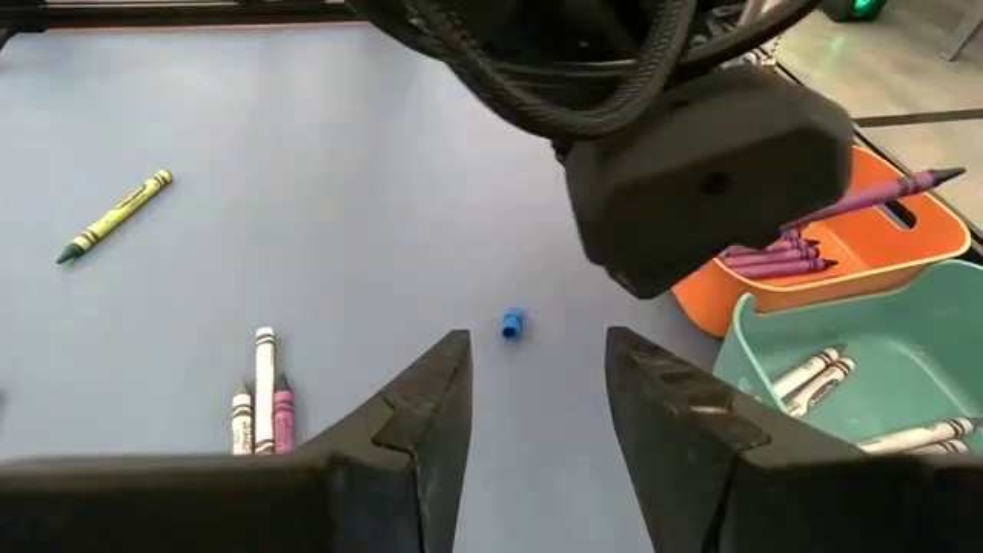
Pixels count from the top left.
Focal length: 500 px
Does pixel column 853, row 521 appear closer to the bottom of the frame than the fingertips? yes
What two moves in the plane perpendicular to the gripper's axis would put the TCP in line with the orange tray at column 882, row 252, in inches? 9.3 in right, then 1.6 in down
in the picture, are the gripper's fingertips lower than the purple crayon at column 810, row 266 yes
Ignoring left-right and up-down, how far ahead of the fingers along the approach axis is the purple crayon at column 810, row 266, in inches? about 8.0 in
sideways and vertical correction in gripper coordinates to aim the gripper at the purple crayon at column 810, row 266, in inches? 7.6 in right, then 2.0 in down
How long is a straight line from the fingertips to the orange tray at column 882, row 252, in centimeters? about 31.2 cm
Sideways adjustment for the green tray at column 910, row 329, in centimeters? 22.6 cm right
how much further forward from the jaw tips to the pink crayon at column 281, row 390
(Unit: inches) about 4.5 in
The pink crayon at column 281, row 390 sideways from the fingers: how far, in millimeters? 114 mm left
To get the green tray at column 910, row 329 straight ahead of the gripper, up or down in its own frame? down
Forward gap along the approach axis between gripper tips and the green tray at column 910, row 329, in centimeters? about 15.4 cm
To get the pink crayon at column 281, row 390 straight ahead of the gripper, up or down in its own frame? down
